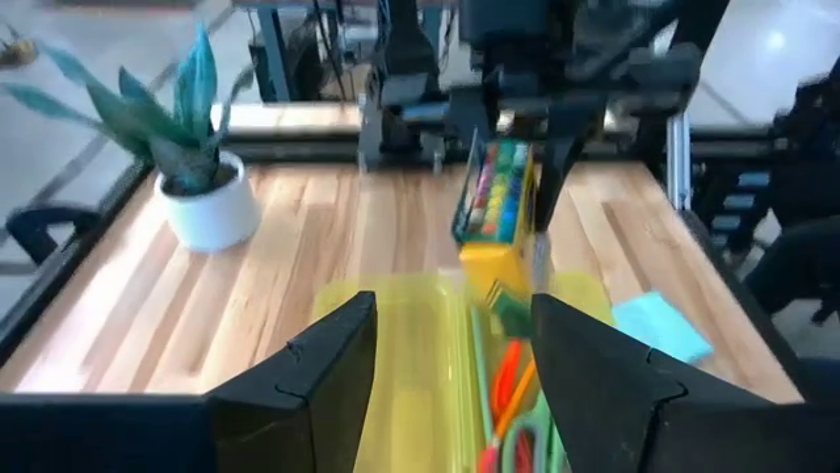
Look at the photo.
- Report the horizontal and vertical correction that brings the gripper in line with the green-handled scissors at [534, 422]. Use inches.
- right: 3.2 inches and down: 7.9 inches
- If we only count the gripper's forward direction, how far is the green-handled scissors at [534, 422] from the fingertips? Use inches.
- 7.0 inches
